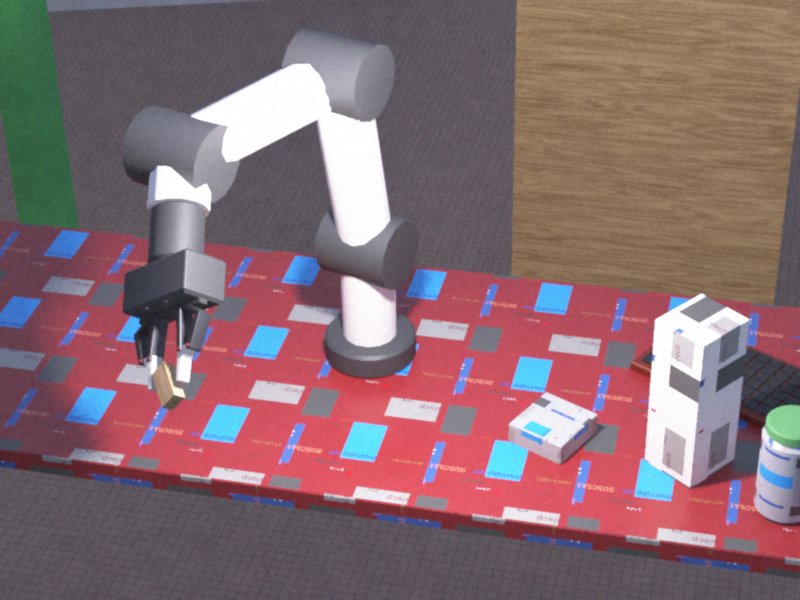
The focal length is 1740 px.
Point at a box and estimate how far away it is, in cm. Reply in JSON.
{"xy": [553, 428], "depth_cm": 212.5}
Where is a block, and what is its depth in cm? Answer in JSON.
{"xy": [167, 386], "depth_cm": 188.3}
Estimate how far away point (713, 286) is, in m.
3.752
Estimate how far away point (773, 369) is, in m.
2.236
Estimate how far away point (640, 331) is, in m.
2.341
